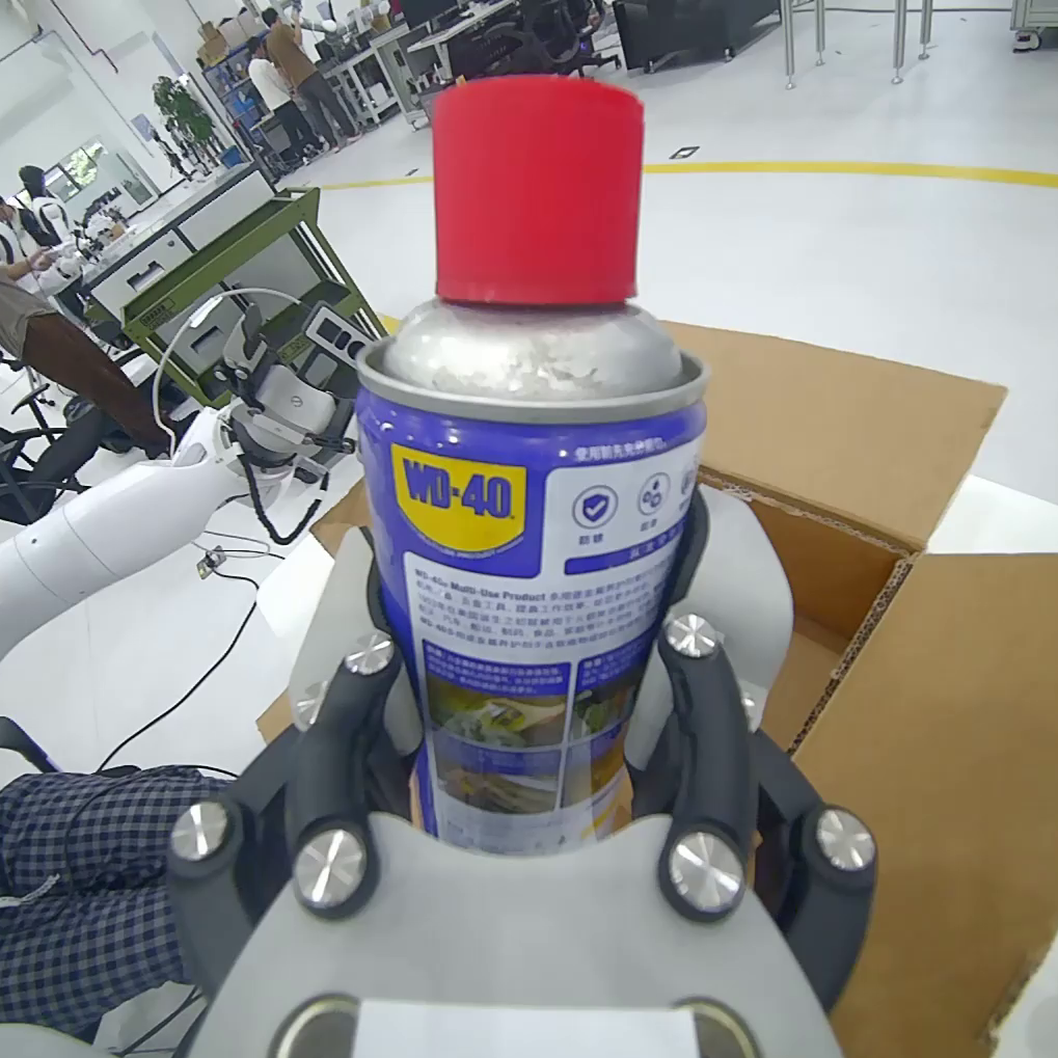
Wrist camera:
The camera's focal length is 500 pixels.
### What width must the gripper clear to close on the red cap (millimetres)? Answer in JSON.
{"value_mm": 30}

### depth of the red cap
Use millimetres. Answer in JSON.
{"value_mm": 63}

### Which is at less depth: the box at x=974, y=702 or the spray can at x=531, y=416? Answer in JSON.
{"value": "spray can"}

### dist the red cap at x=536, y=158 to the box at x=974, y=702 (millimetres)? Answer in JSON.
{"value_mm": 252}

